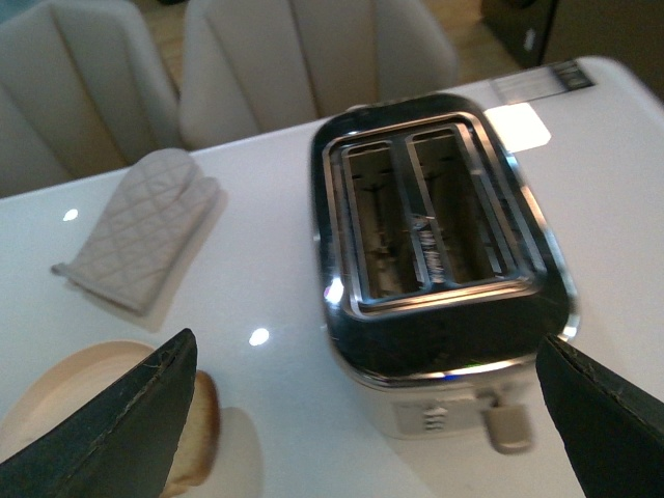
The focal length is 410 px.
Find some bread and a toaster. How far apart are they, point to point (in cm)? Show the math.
Bread: pixel (197, 446), depth ≈ 35.0 cm
Toaster: pixel (446, 287), depth ≈ 25.3 cm
Difference across the image ≈ 23.4 cm
Depth difference = 35.0 - 25.3 = 9.7 cm
Straight-line distance = √(difference across the image² + depth difference²) = √(23.4² + 9.7²) = 25.3 cm
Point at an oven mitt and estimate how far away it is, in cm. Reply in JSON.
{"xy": [162, 199], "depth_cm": 58.9}
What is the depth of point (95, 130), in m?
0.861
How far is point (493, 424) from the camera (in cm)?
25.4
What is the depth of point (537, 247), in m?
0.258
